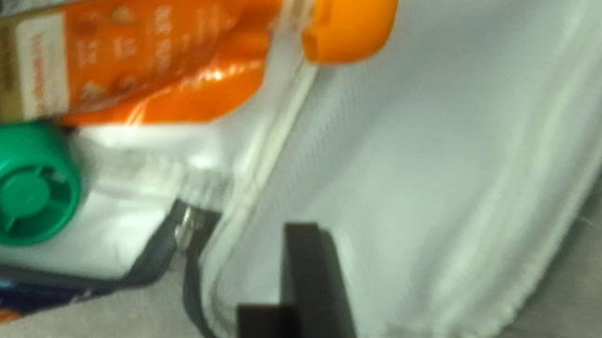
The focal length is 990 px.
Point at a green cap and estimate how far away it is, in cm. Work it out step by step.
Position in the image: (11, 169)
Opposite edges: (9, 124), (20, 245)
Apparent span = √((20 − 9)² + (245 − 124)²) = 121 px
Physical span ≈ 3.0 cm
Distance = focal length × physical span / apparent span = 990 × 3.0 / 121 = 24.5 cm
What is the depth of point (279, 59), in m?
0.259
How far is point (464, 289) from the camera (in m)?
0.367
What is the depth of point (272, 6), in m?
0.233
